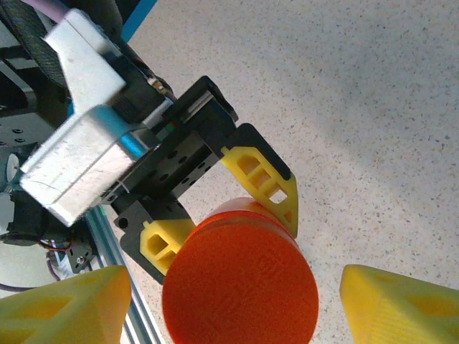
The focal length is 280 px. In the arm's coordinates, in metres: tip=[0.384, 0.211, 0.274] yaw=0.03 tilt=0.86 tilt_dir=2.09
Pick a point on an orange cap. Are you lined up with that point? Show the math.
Orange cap: pixel (239, 287)
Going straight down, the gripper lands at: (234, 279)
Gap right in the image ≈ 0.006 m
Gap up in the image ≈ -0.002 m
Image right, in the arm's axes = (cos(yaw), sin(yaw)) = (cos(0.03), sin(0.03)) = (1.000, 0.030)
Image up, in the arm's axes = (-sin(yaw), cos(yaw)) = (-0.030, 1.000)
Move = gap right × image right + gap up × image up = 0.006 × (1.000, 0.030) + (-0.002) × (-0.030, 1.000) = (0.006, -0.002) m
Goal = tip + move = (0.384, 0.211) + (0.006, -0.002) = (0.390, 0.209) m
Distance to move = √(0.006² + (-0.002)²) = 0.006 m
Lined up (within 0.02 m)? 0.006 < 0.02, so yes
